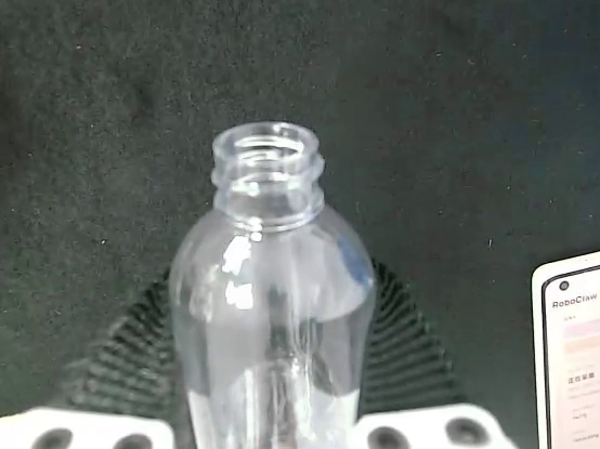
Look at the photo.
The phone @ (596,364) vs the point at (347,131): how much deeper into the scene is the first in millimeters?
59

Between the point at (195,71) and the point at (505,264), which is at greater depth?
point at (505,264)

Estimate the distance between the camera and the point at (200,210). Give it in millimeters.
224

